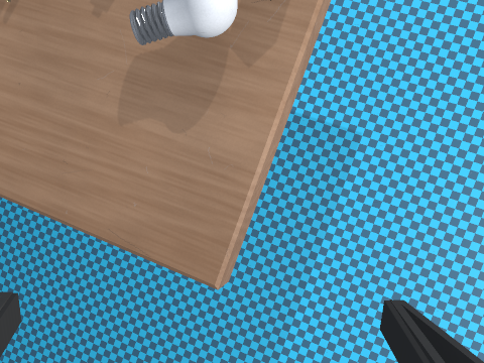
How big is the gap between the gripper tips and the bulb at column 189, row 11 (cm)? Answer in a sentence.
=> The gap from the gripper tips to the bulb at column 189, row 11 is around 14.2 cm.
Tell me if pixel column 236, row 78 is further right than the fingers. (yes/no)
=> Yes
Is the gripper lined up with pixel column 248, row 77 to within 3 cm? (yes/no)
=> No
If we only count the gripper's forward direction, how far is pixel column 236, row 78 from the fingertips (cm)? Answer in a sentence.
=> Measured along the approach axis, the fingertips are short of pixel column 236, row 78 by 13.4 cm.
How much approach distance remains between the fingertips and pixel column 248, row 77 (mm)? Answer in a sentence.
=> Looking down the gripper's axis, the fingertips are behind pixel column 248, row 77 by 133 mm.
